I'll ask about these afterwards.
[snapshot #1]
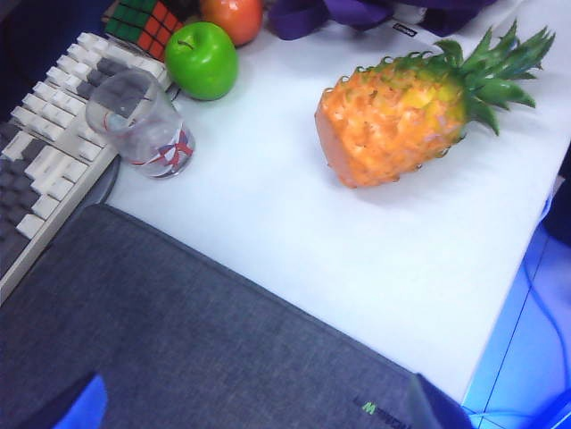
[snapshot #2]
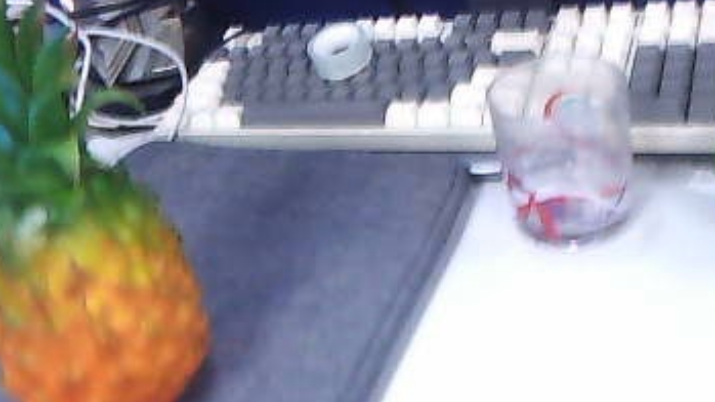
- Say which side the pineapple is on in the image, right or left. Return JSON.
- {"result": "left"}
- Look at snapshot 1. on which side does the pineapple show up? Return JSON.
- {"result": "right"}
